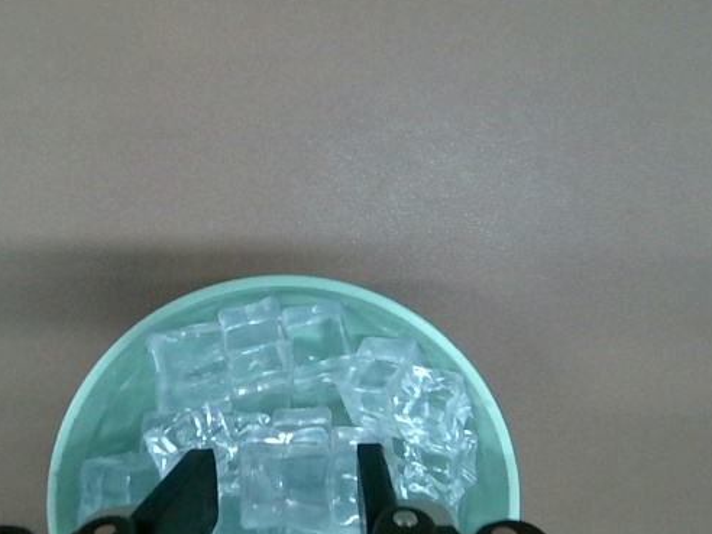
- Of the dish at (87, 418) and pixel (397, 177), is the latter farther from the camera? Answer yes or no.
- yes
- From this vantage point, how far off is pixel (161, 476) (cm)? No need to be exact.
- 17 centimeters
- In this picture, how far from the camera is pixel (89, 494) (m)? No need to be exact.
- 0.16 meters
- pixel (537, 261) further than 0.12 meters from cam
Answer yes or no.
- yes
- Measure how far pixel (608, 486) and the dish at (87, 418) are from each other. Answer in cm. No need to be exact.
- 19 centimeters
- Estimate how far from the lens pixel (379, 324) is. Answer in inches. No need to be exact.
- 7 inches
